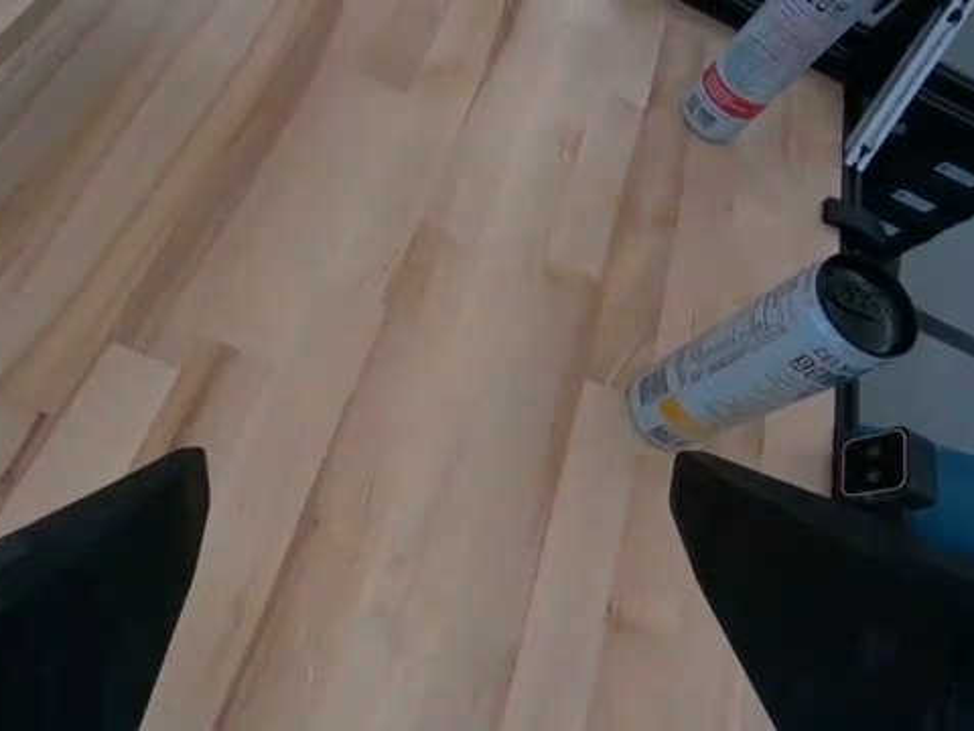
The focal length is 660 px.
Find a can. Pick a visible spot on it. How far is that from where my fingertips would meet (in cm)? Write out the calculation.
Where the fingertips would meet: pixel (457, 487), depth ≈ 11.0 cm
Can: pixel (826, 325), depth ≈ 29.5 cm
Forward = object depth - fingertip depth = 29.5 - 11.0 = 18.5 cm
Right of the fingertips ≈ 18.5 cm
Down from the fingertips ≈ -4.0 cm
Straight-line distance = √(forward² + right² + down²) = √(18.5² + 18.5² + (-4.0)²) = 26.5 cm
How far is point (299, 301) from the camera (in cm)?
40.4
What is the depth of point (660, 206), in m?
0.52
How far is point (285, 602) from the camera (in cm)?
33.9
